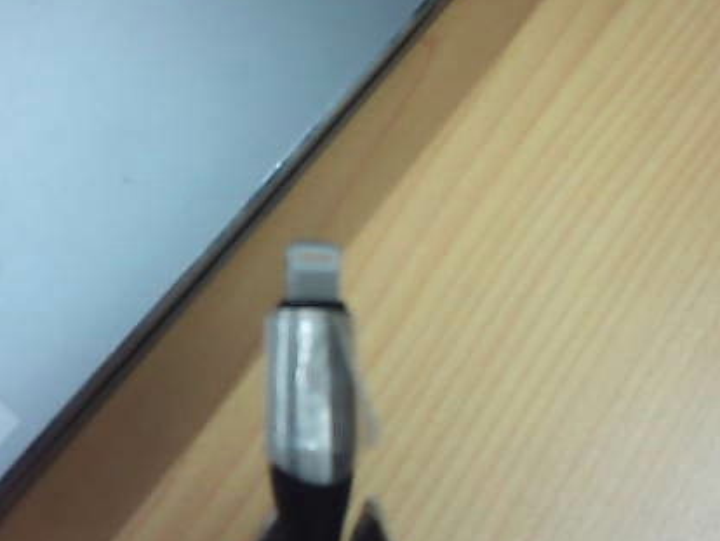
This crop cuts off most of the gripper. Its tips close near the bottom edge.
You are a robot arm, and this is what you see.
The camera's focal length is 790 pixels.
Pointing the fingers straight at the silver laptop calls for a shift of 5.8 centimeters left and 3.4 centimeters up.
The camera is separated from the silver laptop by 18.1 centimeters.
